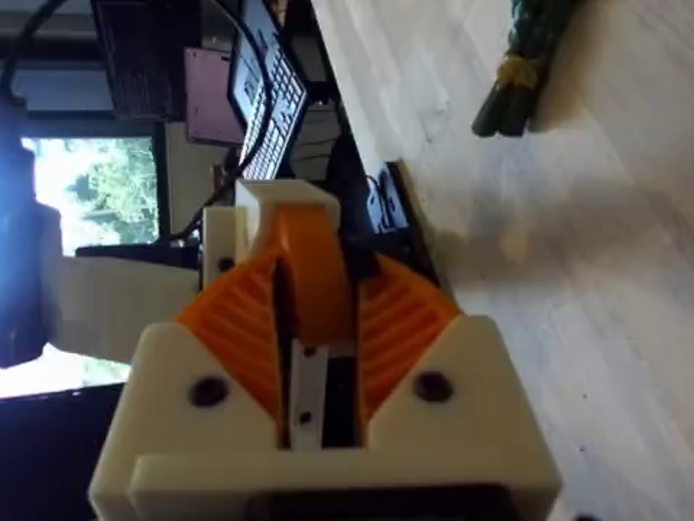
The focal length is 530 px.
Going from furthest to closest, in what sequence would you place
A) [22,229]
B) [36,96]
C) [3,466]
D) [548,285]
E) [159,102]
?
[36,96] → [159,102] → [3,466] → [548,285] → [22,229]

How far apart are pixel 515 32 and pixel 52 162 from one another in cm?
355.8

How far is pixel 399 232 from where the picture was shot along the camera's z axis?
19.28 inches

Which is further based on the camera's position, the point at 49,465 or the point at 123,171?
the point at 123,171

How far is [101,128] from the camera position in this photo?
331.6cm

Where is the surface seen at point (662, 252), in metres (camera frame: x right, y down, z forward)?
(0.141, -0.004, 0.248)

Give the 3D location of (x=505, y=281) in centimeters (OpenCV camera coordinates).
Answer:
(10.4, 1.4, 35.9)

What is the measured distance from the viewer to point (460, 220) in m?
0.41

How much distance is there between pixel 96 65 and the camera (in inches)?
131.40

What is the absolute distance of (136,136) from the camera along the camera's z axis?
338.6 centimetres

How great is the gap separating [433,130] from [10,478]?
2007 mm

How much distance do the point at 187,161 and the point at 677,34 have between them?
336.7 cm

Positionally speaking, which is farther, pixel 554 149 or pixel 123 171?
pixel 123 171

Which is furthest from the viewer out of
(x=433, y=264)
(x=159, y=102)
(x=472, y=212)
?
(x=159, y=102)

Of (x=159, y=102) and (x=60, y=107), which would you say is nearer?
(x=159, y=102)

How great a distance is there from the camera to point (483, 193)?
0.38 meters

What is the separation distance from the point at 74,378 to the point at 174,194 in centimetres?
125.1

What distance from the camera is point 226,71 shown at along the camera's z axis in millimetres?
1901

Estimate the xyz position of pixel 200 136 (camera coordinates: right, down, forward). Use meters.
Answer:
(-0.591, -0.498, 2.087)

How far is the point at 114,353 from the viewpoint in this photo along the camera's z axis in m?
0.29

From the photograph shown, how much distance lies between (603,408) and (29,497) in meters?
2.04

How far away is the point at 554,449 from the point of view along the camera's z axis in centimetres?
32.1

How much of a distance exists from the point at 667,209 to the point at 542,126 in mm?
97
